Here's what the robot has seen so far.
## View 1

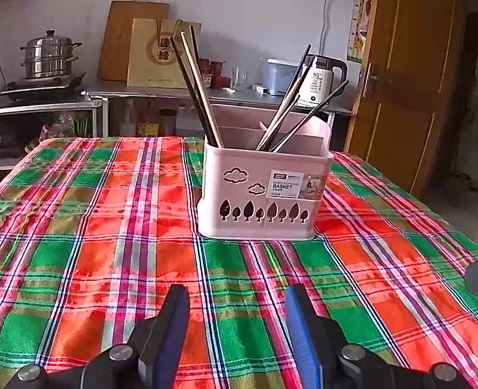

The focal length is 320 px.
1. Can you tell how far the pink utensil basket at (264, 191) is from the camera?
0.36 meters
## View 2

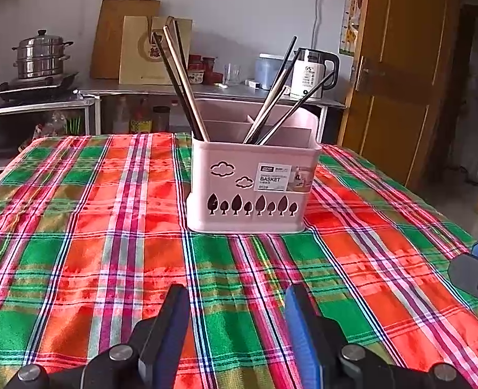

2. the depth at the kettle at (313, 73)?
1.30 meters
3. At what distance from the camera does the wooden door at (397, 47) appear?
1.36 meters
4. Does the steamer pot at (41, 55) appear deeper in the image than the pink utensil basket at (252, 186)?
yes
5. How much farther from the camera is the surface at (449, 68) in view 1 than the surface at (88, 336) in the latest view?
1.30 meters
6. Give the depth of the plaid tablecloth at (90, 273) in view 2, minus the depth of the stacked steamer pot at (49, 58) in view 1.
-0.84 meters
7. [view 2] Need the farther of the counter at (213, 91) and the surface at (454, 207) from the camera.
the surface at (454, 207)
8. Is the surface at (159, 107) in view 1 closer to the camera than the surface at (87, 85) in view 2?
no
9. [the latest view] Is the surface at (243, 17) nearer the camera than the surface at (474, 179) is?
yes
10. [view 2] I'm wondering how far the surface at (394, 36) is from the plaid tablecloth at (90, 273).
1.66 meters
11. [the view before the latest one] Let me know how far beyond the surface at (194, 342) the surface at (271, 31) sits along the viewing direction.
1.37 meters
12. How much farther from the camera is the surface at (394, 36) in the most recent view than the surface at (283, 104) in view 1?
0.97 meters
